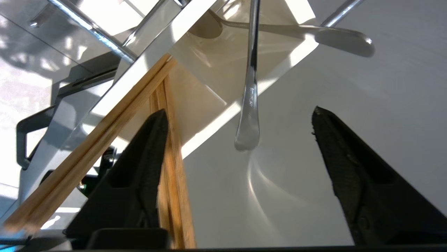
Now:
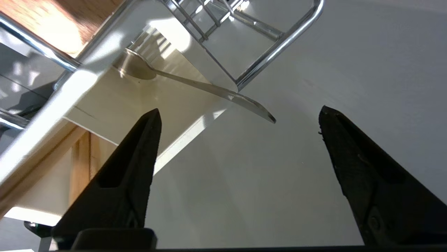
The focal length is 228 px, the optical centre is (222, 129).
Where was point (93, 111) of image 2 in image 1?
[182, 56]
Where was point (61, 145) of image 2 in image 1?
[144, 92]
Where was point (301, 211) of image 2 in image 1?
[382, 152]
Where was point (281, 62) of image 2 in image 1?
[352, 19]
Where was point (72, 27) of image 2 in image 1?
out of view
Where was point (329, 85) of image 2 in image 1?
[411, 36]
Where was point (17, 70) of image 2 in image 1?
[67, 44]
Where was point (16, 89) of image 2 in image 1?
[66, 62]
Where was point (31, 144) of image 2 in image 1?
[139, 78]
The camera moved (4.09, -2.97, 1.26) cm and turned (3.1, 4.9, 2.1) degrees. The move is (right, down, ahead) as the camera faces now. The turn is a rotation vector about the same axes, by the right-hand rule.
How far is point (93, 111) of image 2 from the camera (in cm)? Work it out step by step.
Same point in image 1: (182, 56)
Lens distortion: small
Without the rotation = (182, 56) rotated by (-3.1, -4.9, -2.1) degrees = (160, 70)
Disparity in x = 160 - 93 = 67 px
Pixels from centre = 160 - 222 = -62 px
Depth = (focal length * move right - pixels from centre * move ahead) / disparity = (228 * 4.09 - (-62) * 1.26) / 67 = (932.52 - (-78.12)) / 67 = 1010.64 / 67 = 15.1 cm
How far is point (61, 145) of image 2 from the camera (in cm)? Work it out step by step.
Same point in image 1: (144, 92)
Lens distortion: small
Without the rotation = (144, 92) rotated by (-3.1, -4.9, -2.1) degrees = (121, 107)
Disparity in x = 121 - 61 = 60 px
Pixels from centre = 121 - 222 = -101 px
Depth = (focal length * move right - pixels from centre * move ahead) / disparity = (228 * 4.09 - (-101) * 1.26) / 60 = (932.52 - (-127.26)) / 60 = 1059.78 / 60 = 17.7 cm
